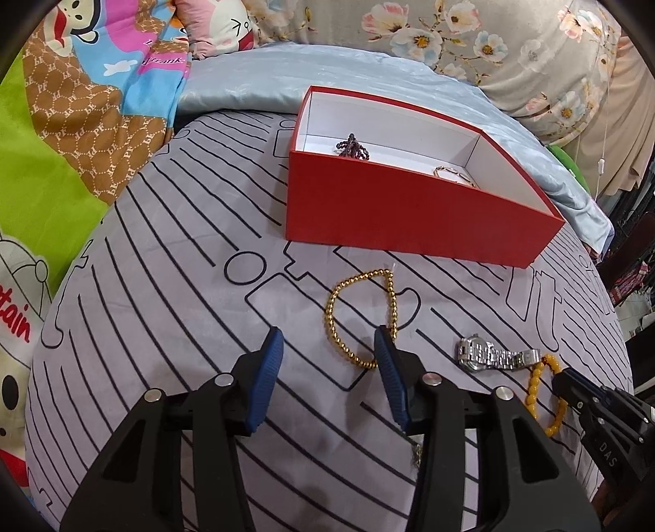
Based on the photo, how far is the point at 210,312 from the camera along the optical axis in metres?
0.126

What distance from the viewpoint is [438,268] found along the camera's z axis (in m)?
0.173

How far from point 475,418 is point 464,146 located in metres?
0.328

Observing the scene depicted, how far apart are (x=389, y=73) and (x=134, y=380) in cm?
88.1

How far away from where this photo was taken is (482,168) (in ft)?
0.862

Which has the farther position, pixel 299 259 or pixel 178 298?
pixel 299 259

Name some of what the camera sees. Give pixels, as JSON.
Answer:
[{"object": "gold chain", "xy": [360, 315]}]

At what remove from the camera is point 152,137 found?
244 millimetres

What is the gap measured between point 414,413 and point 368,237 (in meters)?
0.118

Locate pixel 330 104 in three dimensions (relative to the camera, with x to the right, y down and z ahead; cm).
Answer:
(0.3, -18.4, 24.6)

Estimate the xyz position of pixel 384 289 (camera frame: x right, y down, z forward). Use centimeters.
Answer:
(3.6, 1.5, 15.5)

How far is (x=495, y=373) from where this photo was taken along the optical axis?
0.129 meters

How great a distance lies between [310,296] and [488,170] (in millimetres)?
272

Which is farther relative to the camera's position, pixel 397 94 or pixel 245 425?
pixel 397 94

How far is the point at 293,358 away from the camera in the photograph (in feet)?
0.396

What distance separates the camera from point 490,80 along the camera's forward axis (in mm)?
736

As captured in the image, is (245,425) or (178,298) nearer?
(245,425)

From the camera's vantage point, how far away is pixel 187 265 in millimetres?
141
